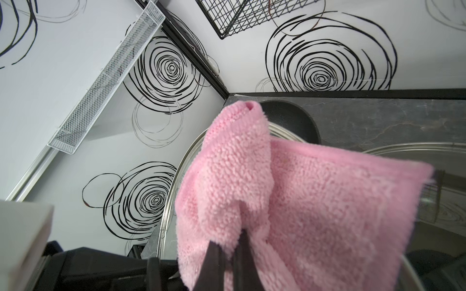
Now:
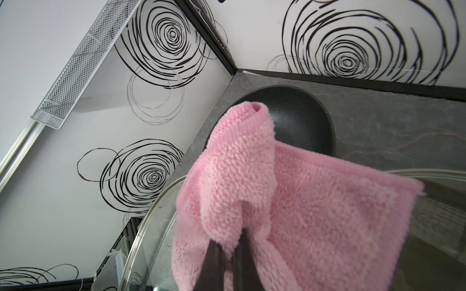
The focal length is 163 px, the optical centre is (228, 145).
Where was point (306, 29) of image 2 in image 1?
[284, 56]
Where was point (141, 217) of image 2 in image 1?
[143, 245]
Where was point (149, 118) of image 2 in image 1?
[151, 142]
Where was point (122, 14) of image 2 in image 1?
[130, 54]
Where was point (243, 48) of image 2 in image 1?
[234, 75]
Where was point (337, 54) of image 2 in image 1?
[312, 73]
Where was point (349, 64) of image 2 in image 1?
[323, 80]
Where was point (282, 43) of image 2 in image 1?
[266, 68]
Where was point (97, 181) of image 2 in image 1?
[100, 207]
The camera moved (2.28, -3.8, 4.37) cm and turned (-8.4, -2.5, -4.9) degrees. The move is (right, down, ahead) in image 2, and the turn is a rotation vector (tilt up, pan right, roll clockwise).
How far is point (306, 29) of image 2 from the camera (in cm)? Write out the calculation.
In image 1: (284, 56)
Lens distortion: small, but non-square pixels can throw off triangulation
Depth by eye ≈ 37.8 cm
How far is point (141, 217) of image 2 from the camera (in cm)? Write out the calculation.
In image 1: (143, 245)
Lens distortion: small, but non-square pixels can throw off triangulation
Depth by eye ≈ 71.4 cm
